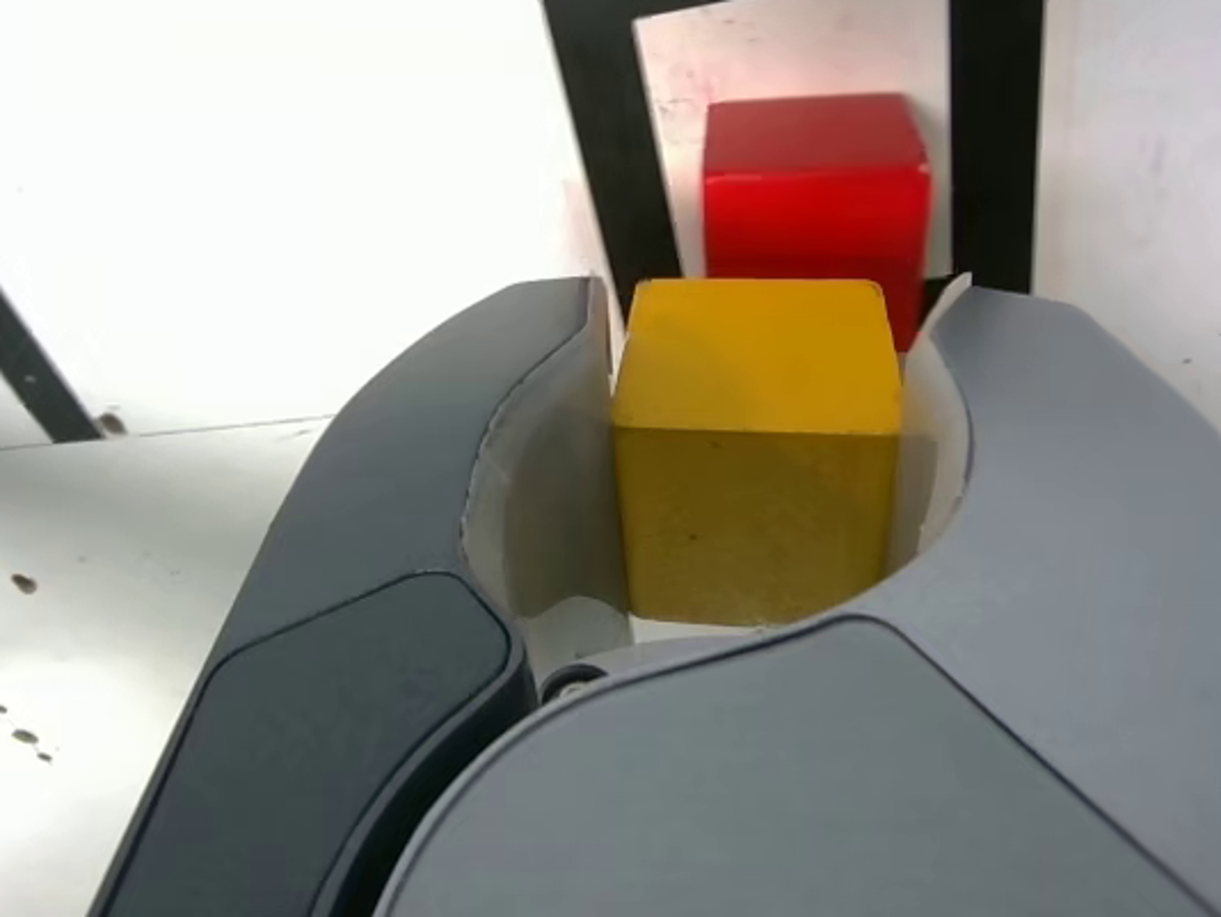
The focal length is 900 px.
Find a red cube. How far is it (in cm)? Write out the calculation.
Pixel: (817, 216)
Edges: (703, 220), (929, 220)
Span in the image = 929 − 703 = 226 px
Physical span ≈ 4.0 cm
Depth = focal length × physical span / span in the image = 900 × 4.0 / 226 = 15.9 cm
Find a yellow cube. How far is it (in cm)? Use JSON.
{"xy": [757, 451], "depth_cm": 11.7}
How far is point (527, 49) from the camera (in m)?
0.190
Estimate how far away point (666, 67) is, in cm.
18.8
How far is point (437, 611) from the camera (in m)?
0.072
